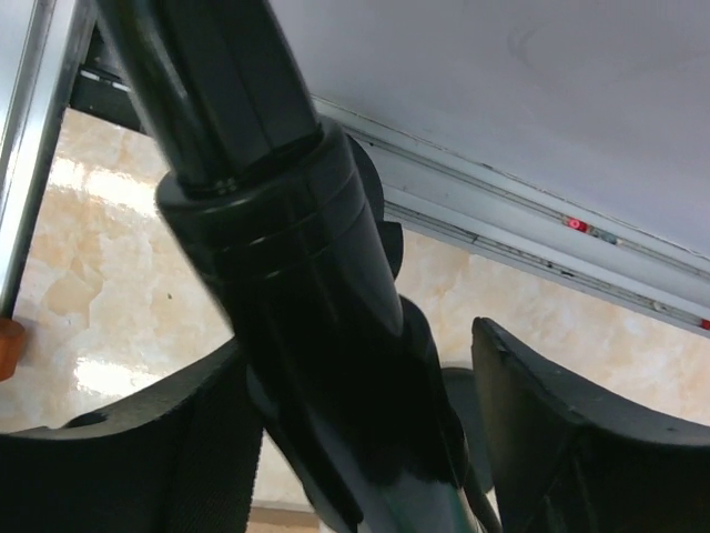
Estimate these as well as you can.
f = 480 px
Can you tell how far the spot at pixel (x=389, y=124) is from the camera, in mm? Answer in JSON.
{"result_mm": 308}

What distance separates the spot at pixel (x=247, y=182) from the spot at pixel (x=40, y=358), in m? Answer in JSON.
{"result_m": 0.304}

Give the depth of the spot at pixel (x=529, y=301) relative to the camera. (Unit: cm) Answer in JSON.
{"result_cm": 34.6}

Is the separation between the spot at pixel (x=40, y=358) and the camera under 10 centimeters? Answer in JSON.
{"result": false}

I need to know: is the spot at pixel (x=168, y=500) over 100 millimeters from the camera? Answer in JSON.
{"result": false}

